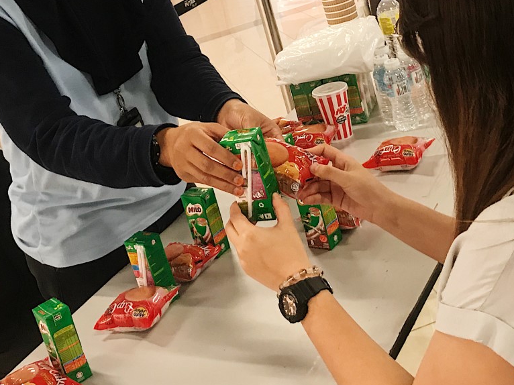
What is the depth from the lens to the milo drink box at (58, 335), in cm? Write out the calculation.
Edges: (49, 299), (79, 382)
Real size across the view: about 17.1 cm
Size in the image = sqrt((79 - 49)^2 + (382 - 299)^2) = 88 px
Focal length: about 690 px
Depth = focal length * real size / size in the image = 690 * 17.1 / 88 = 134.1 cm
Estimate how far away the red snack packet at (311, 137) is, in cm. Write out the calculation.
Edges: (293, 138), (335, 133)
Real size across the view: about 10.4 cm
Size in the image = sqrt((335 - 293)^2 + (138 - 133)^2) = 42 px
Depth = focal length * real size / size in the image = 690 * 10.4 / 42 = 170.9 cm
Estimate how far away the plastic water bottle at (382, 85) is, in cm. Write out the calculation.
Edges: (378, 47), (385, 125)
Real size across the view: about 23.4 cm
Size in the image = sqrt((385 - 378)^2 + (125 - 47)^2) = 78 px
Depth = focal length * real size / size in the image = 690 * 23.4 / 78 = 207.0 cm
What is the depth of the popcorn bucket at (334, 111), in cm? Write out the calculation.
Edges: (330, 82), (336, 141)
Real size across the view: about 17.3 cm
Size in the image = sqrt((336 - 330)^2 + (141 - 82)^2) = 59 px
Depth = focal length * real size / size in the image = 690 * 17.3 / 59 = 202.3 cm
